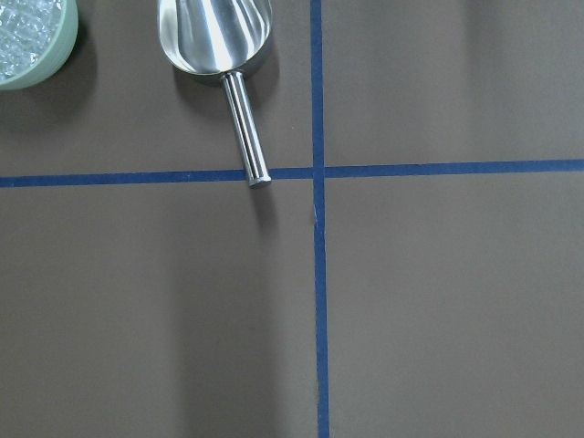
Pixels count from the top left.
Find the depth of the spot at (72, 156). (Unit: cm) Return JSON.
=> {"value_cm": 39.3}
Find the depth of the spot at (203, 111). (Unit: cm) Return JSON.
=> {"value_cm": 38.7}
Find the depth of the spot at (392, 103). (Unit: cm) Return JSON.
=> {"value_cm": 37.7}
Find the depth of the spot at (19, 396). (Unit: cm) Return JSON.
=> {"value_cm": 38.9}
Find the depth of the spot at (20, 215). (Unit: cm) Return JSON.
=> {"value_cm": 39.5}
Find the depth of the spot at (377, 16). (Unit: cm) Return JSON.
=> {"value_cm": 38.0}
